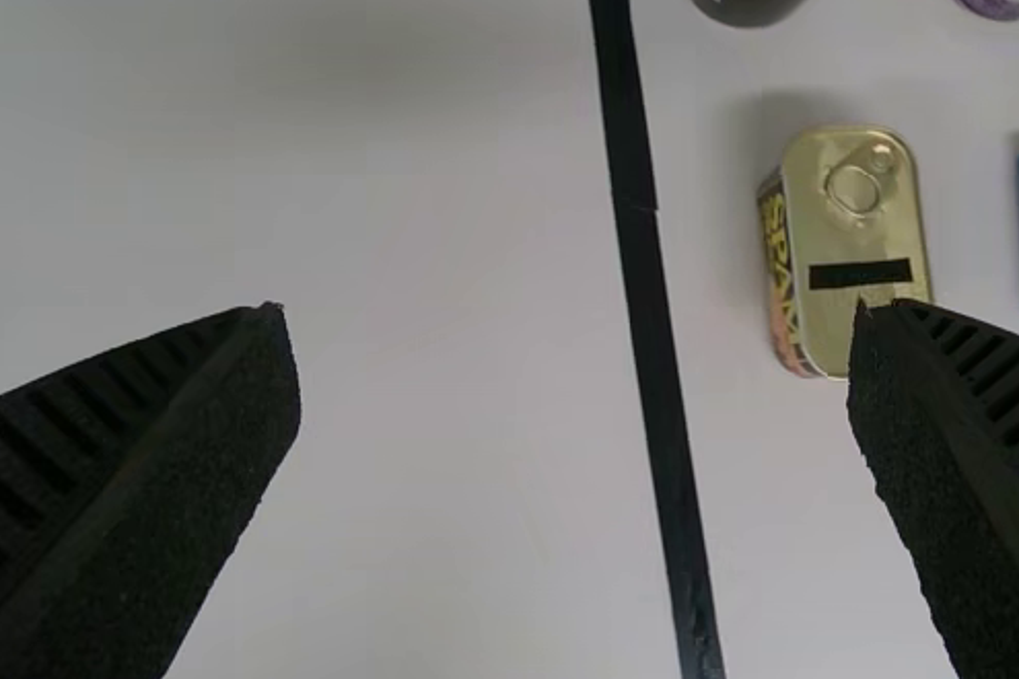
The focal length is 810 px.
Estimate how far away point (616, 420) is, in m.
0.348
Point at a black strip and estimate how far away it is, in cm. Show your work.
Pixel: (880, 272)
Endpoints: (809, 279), (909, 270)
Span in pixels = sqrt((909 - 809)^2 + (279 - 270)^2) = 100 px
Physical span: about 4.2 cm
Depth = focal length * physical span / span in pixels = 810 * 4.2 / 100 = 34.0 cm
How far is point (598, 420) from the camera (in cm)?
34.7
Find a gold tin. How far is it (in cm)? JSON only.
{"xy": [838, 206], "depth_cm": 32.1}
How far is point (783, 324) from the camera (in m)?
0.338
